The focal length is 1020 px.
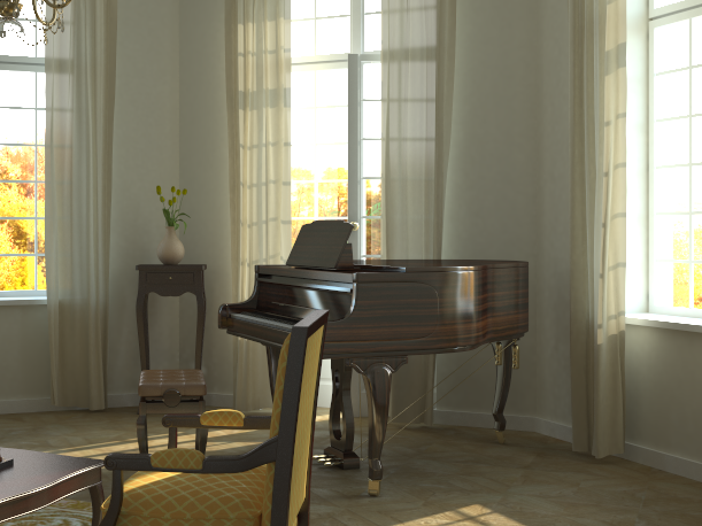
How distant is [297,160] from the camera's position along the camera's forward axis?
26.4 feet

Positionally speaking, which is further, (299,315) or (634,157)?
(634,157)

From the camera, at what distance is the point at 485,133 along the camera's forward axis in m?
7.24

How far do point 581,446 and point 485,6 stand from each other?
3.06 meters

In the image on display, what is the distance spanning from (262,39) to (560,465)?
3.73 m

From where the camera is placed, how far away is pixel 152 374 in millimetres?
5677

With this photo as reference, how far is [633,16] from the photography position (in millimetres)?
6519

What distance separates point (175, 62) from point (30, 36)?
116 cm

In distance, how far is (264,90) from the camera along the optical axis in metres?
7.59

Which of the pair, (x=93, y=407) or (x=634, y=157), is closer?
(x=634, y=157)

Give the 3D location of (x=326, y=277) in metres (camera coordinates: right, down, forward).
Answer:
(-0.13, 0.08, 5.54)

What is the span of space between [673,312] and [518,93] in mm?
1830

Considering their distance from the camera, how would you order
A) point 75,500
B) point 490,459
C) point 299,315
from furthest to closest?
point 490,459 → point 299,315 → point 75,500

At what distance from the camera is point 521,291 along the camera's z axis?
20.6 ft

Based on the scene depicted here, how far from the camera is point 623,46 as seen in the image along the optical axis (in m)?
6.06

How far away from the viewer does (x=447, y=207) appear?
7.34 meters

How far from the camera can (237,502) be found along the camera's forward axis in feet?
10.0

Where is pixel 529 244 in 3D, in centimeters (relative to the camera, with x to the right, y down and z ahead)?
(122, -13, 715)

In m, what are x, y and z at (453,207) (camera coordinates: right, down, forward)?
(0.72, -0.40, 7.32)

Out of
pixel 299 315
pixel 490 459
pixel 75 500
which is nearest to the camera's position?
pixel 75 500

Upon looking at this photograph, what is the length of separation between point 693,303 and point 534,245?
1.21 m

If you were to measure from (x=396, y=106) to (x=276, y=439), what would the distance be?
4598mm

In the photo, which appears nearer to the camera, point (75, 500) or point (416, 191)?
point (75, 500)
